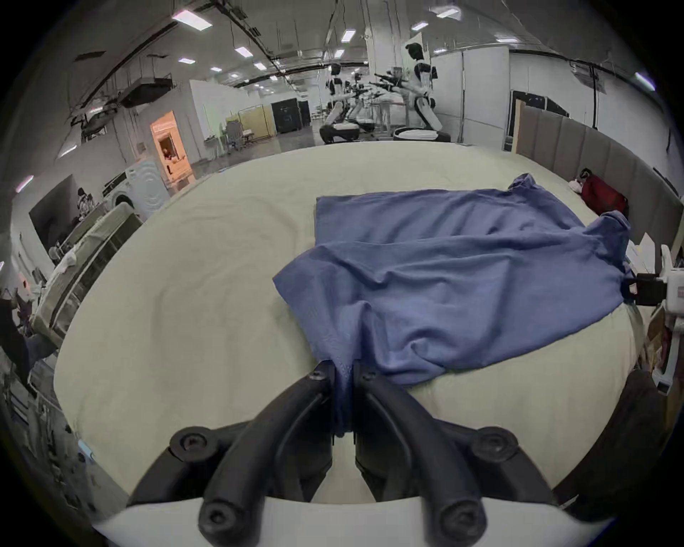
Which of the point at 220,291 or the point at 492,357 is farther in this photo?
the point at 220,291

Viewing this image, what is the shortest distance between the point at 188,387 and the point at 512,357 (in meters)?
0.286

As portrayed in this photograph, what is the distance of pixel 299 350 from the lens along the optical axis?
6.16 inches

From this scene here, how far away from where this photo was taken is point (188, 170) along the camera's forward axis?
484.4 cm

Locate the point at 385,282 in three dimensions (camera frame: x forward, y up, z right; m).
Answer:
(0.178, -0.007, 0.038)

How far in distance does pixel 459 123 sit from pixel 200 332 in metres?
3.934

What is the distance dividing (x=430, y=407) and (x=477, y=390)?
4.3 centimetres

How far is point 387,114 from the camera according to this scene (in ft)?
9.646

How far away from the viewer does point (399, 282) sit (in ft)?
0.576

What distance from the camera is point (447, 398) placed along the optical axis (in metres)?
0.123

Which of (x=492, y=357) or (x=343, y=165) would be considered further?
(x=343, y=165)

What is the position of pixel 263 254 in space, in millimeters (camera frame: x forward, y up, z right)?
(255, 27, -104)

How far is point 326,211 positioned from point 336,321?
21.5cm

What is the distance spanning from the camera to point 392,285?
177mm

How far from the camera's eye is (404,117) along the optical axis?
3655mm

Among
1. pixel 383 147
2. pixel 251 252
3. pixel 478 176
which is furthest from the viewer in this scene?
pixel 383 147

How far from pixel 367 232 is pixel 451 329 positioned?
165 millimetres

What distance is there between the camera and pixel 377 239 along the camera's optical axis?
0.807 feet

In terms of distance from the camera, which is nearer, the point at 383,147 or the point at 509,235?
the point at 509,235

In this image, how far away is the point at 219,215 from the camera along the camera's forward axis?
38.5 cm

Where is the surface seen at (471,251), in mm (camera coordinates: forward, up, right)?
(198, 25, 145)

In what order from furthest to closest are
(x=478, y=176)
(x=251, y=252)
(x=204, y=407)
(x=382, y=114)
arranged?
1. (x=382, y=114)
2. (x=478, y=176)
3. (x=251, y=252)
4. (x=204, y=407)

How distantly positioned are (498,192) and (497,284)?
30.1cm
